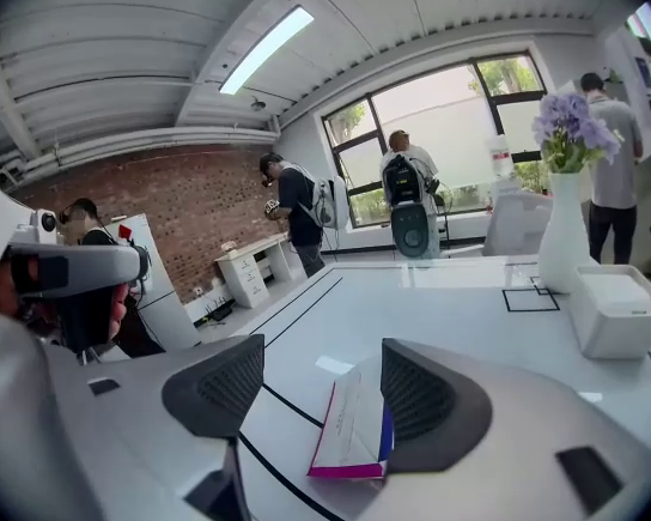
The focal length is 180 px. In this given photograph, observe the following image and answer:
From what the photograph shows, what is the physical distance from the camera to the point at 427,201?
137.5 centimetres

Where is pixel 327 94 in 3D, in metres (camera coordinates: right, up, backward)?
(0.045, 2.589, -2.202)

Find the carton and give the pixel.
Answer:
[354,424]

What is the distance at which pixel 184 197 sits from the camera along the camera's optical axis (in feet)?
6.85

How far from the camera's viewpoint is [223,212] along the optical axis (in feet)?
8.40

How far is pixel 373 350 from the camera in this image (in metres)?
0.27

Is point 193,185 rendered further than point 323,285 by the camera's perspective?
Yes

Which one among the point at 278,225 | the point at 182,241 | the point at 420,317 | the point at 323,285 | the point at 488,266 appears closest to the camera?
the point at 420,317

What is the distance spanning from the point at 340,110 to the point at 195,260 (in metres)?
3.37

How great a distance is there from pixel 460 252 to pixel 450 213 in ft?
5.98

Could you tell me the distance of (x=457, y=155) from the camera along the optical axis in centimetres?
203.4

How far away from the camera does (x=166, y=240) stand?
6.329 feet

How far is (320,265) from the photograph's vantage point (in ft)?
4.86

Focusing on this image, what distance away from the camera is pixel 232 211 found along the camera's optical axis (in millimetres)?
2687

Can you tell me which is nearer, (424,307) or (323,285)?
(424,307)

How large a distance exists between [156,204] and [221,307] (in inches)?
68.25

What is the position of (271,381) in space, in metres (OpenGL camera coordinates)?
(-0.086, -0.196, -0.256)

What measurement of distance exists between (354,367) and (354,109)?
11.547 ft
